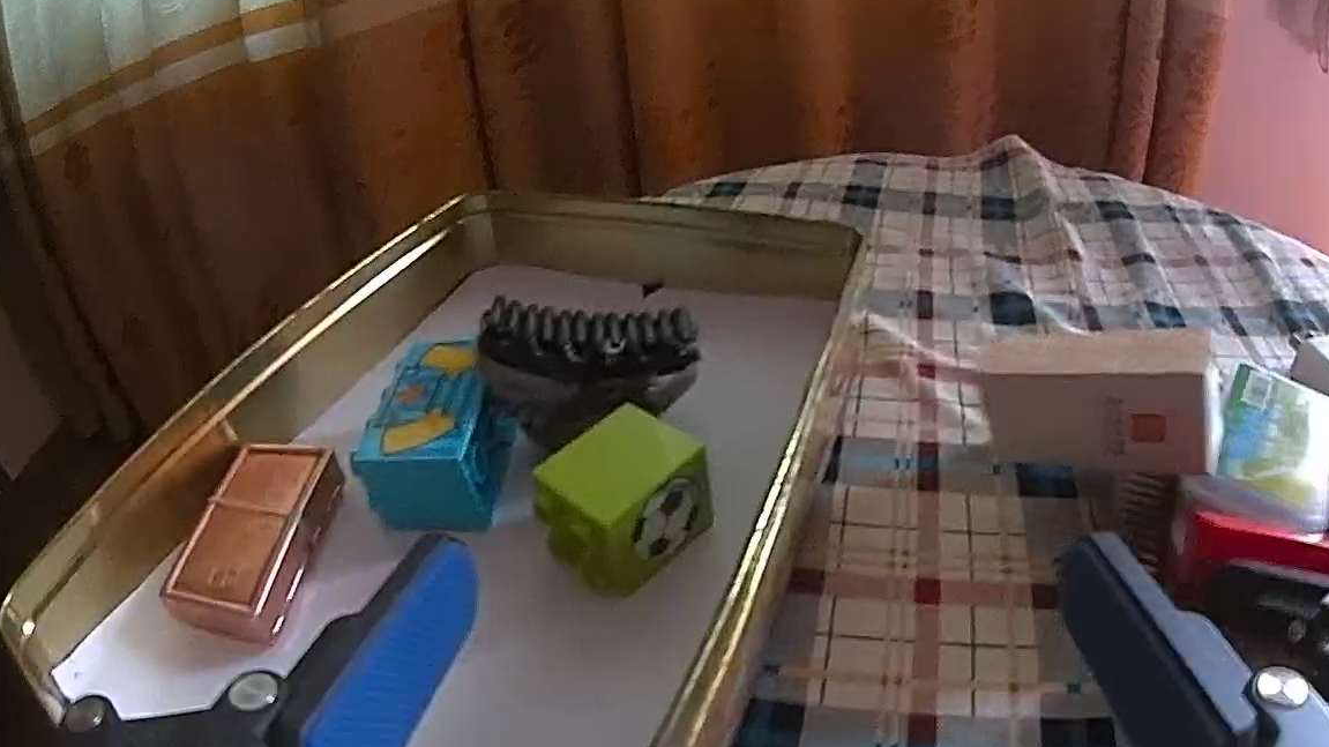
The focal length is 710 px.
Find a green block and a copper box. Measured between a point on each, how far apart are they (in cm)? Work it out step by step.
Green block: at (622, 494), depth: about 17.5 cm
Copper box: at (231, 583), depth: about 15.4 cm
Difference in the image plane: about 12.4 cm
Depth difference = 17.5 - 15.4 = 2.1 cm
Distance = sqrt(difference in the image plane^2 + depth difference^2) = sqrt(12.4^2 + 2.1^2) = 12.6 cm
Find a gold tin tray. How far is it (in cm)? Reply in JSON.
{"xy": [334, 337], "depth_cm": 24.7}
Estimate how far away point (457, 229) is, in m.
0.313
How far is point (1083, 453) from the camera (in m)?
0.210
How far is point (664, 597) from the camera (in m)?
0.185
